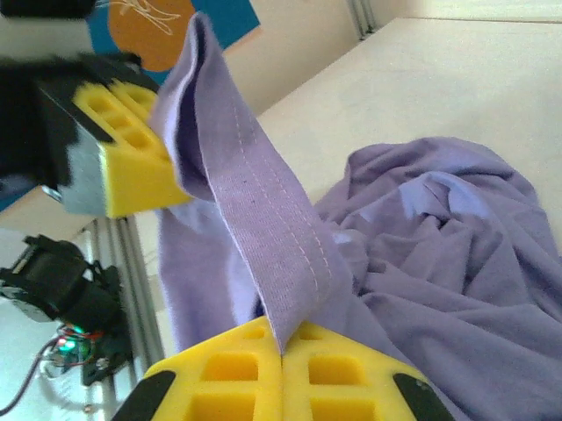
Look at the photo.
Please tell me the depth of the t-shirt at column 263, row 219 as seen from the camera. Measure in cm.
roughly 9.1 centimetres
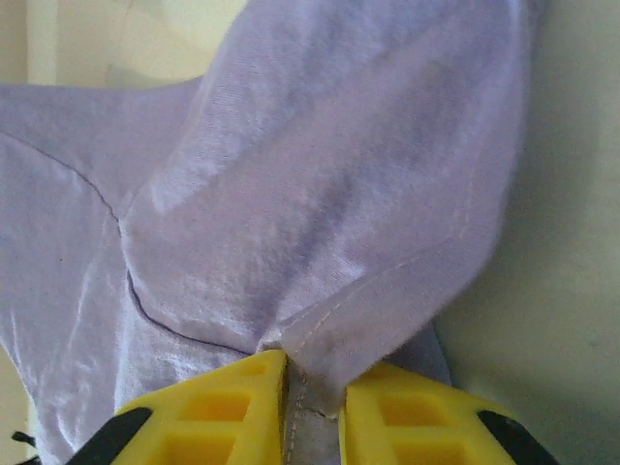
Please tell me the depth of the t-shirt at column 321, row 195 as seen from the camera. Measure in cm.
roughly 10.8 centimetres
